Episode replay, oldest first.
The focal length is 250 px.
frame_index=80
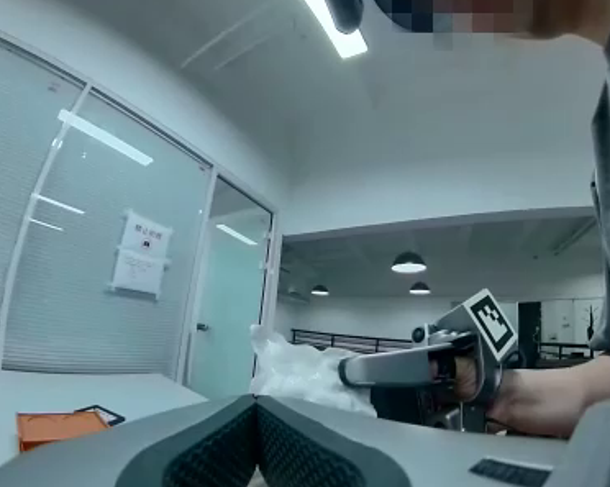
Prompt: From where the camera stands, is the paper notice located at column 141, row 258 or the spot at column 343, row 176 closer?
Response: The paper notice located at column 141, row 258

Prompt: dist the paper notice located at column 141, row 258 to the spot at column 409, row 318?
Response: 6.0 metres

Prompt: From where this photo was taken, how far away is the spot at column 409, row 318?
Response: 5.8 metres

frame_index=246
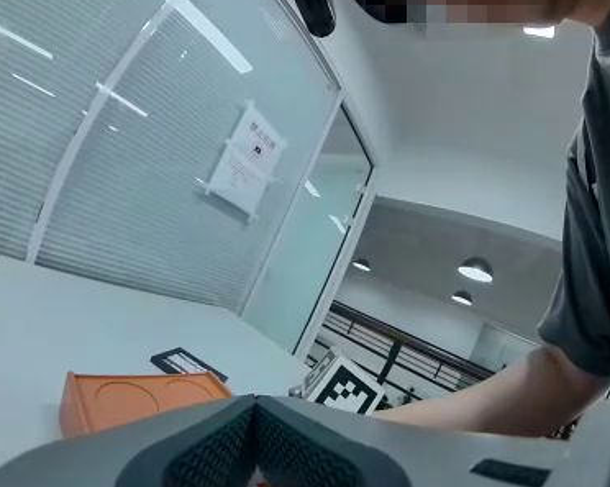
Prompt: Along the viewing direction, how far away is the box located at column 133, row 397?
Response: 0.2 metres

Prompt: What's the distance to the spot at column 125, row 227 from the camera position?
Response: 0.8 metres

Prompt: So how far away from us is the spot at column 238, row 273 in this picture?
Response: 1.3 metres

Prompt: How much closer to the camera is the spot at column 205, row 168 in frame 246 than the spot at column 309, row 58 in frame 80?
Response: 1.2 metres

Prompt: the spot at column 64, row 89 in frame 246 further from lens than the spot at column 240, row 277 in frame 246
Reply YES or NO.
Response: NO

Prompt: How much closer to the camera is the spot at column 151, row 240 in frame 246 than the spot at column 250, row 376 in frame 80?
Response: 1.3 metres

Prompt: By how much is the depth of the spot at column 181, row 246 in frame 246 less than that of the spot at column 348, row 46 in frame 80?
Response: 0.4 metres

